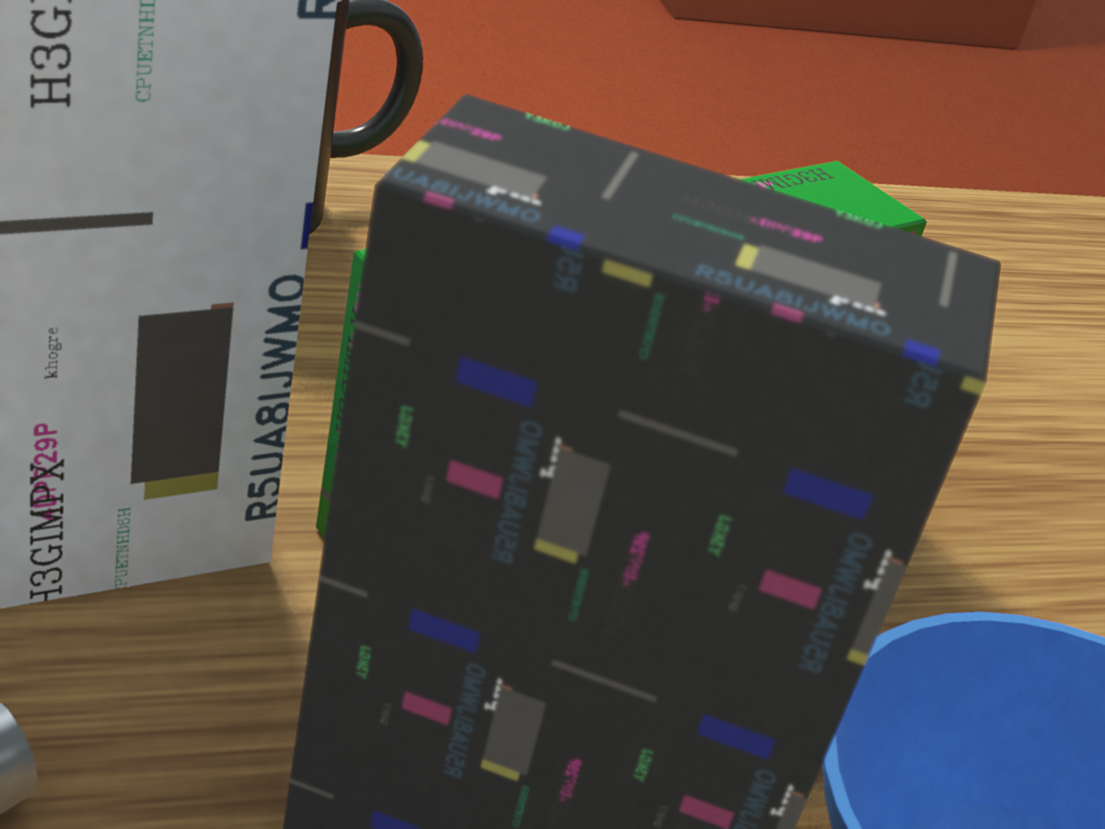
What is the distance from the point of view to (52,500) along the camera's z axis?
1.230ft

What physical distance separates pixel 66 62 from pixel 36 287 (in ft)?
0.174

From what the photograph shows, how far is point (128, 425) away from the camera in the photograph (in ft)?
1.220

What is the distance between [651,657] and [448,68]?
218.5 cm

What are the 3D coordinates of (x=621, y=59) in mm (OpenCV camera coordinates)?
(112, -578, 2534)

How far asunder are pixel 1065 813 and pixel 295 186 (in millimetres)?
245

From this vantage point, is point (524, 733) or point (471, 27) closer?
point (524, 733)

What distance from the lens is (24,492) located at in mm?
370

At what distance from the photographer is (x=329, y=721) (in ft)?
0.985

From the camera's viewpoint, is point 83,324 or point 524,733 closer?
point 524,733

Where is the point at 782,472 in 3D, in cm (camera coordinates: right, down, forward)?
(3.6, 0.9, 24.1)

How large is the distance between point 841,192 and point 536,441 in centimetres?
24.3

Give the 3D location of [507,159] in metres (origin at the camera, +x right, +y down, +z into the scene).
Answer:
(-0.007, -0.041, 0.250)

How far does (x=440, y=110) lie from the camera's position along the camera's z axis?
224.2 centimetres

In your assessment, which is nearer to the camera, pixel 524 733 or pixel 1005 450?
pixel 524 733

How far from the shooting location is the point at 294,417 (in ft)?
1.561

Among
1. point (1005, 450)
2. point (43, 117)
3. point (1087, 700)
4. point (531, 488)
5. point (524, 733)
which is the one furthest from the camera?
point (1005, 450)

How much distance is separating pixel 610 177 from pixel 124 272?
14.1 centimetres

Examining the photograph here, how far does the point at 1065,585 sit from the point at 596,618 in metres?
0.264

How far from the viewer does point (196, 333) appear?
0.365 m

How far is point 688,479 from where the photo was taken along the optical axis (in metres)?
0.247

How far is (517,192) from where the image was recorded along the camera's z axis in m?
0.241

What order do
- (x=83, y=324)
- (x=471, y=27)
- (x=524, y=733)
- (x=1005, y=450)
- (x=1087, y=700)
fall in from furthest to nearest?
(x=471, y=27), (x=1005, y=450), (x=1087, y=700), (x=83, y=324), (x=524, y=733)
